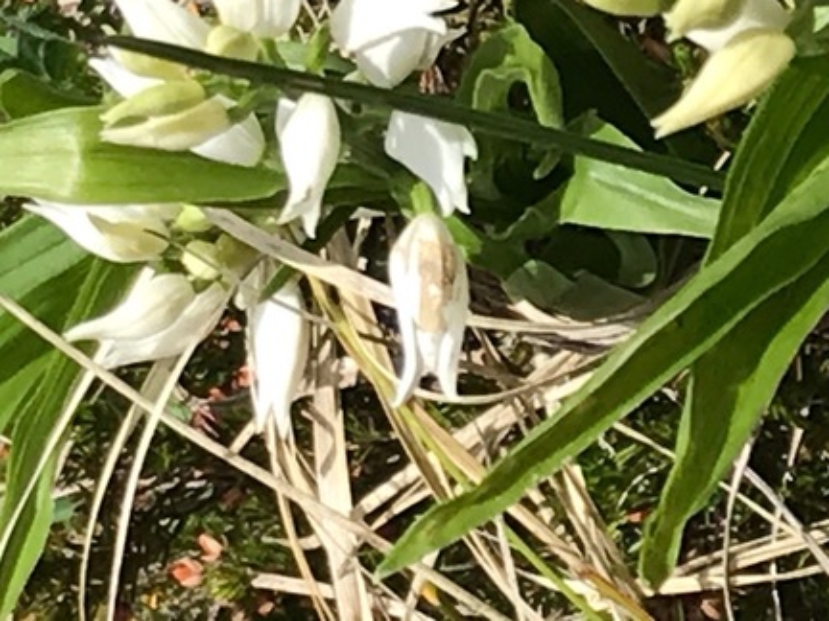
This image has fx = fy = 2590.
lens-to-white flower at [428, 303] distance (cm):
28.4
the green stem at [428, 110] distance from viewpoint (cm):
26.7
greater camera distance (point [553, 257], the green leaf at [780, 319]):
point [553, 257]
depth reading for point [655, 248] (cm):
33.9
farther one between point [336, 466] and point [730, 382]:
point [336, 466]
